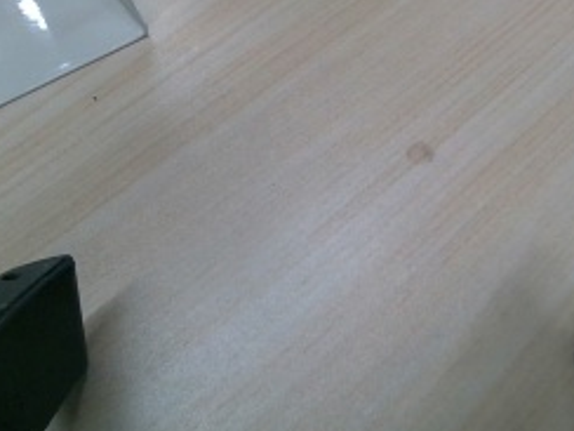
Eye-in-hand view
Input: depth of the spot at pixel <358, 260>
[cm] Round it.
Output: Close to 11 centimeters.
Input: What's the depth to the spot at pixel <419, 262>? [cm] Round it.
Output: It's about 11 centimeters away.
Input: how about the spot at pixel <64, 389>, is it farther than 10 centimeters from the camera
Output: no
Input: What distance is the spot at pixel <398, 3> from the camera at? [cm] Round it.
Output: The spot at pixel <398, 3> sits about 15 centimeters away.
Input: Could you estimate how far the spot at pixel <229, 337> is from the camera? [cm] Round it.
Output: It's roughly 10 centimeters from the lens.
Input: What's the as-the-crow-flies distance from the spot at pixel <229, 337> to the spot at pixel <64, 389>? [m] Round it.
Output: They're about 0.03 meters apart.
